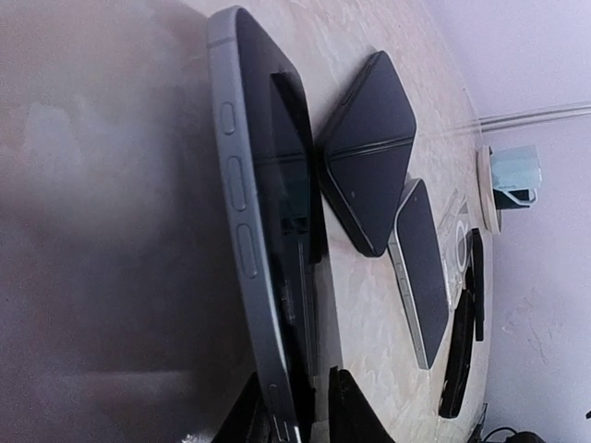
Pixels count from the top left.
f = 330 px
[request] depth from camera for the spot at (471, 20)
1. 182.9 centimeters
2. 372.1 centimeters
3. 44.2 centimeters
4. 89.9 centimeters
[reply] 3
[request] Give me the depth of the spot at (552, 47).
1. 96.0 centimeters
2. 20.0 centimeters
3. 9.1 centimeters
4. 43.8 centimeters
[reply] 4
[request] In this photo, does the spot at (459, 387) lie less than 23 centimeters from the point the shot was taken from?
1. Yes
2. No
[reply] 2
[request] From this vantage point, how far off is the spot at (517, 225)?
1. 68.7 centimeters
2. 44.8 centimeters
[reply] 1
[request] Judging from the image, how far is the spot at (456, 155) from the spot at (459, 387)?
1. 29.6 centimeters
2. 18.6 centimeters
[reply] 1
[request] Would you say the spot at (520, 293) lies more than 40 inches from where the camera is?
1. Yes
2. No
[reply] 2
